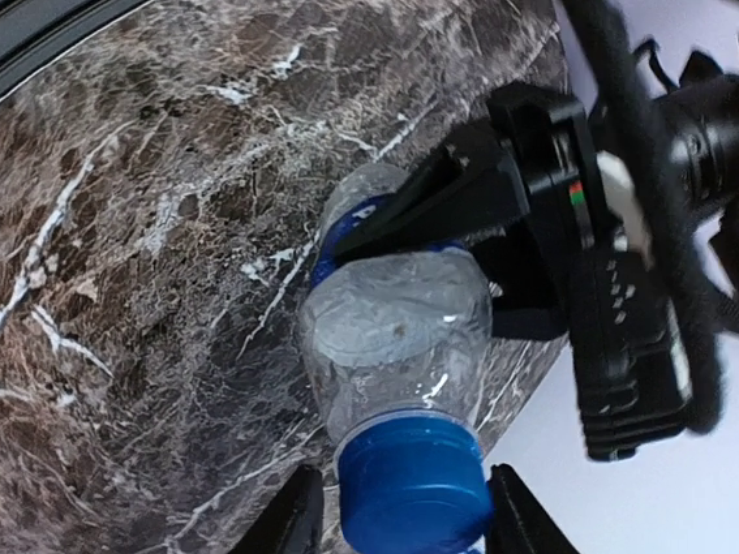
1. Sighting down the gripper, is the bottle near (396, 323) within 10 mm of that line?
Nope.
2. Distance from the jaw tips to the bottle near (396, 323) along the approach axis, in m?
0.038
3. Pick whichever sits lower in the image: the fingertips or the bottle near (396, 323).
The fingertips.
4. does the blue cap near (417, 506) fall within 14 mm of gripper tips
Nope.
